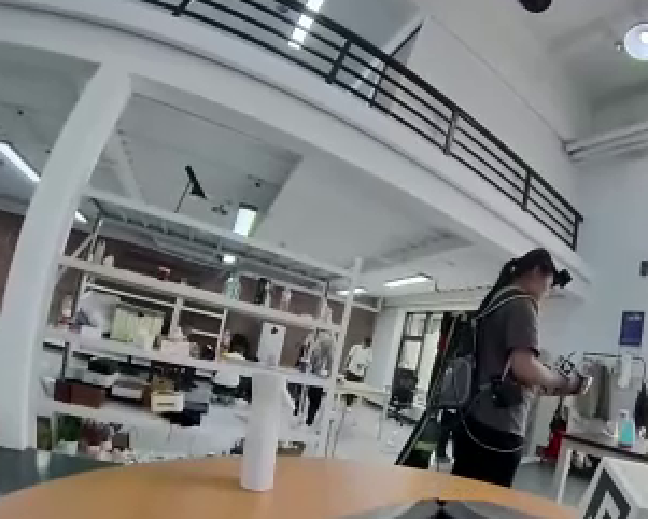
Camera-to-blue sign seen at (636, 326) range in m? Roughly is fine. about 2.6 m
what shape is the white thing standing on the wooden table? a tall cylinder
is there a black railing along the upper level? yes, a black railing runs along the upper level.
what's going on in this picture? a person with a backpack and something strapped to their head stands in a big indoor workspace, with a wooden table in front and white shelves full of stuff behind.
